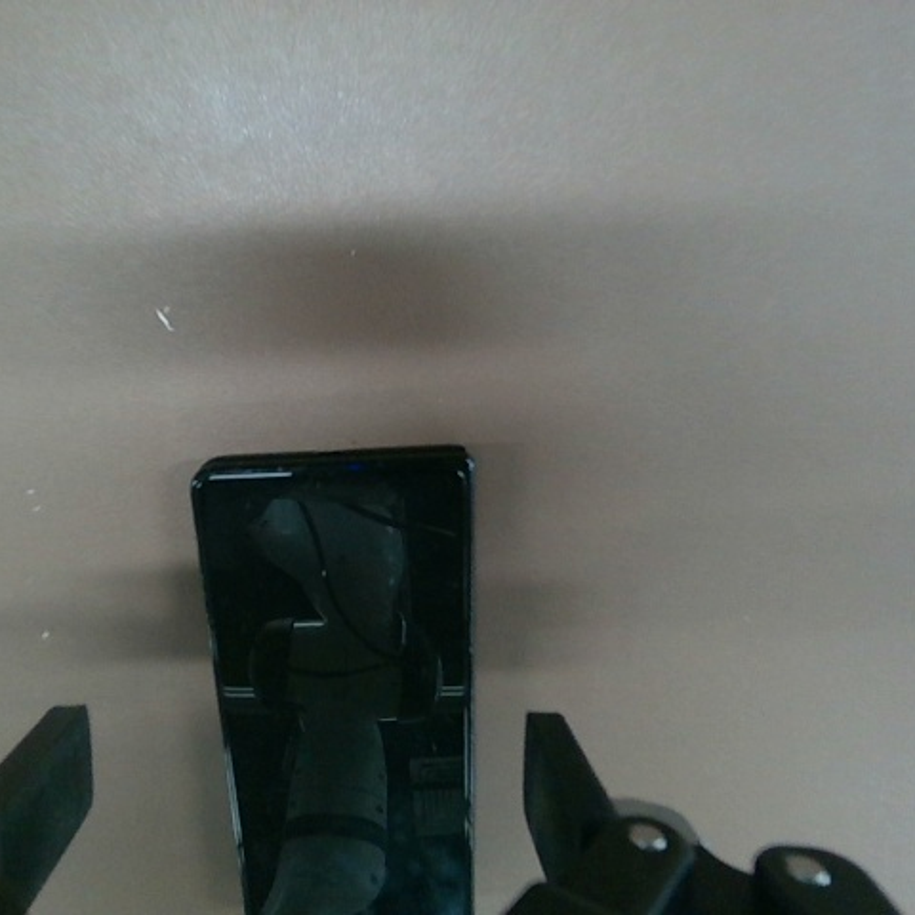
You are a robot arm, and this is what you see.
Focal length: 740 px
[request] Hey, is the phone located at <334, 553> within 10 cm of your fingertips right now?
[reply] Yes.
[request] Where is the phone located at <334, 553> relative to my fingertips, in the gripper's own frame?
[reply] Right 0.4 cm, then up 3.2 cm, then forward 3.1 cm.
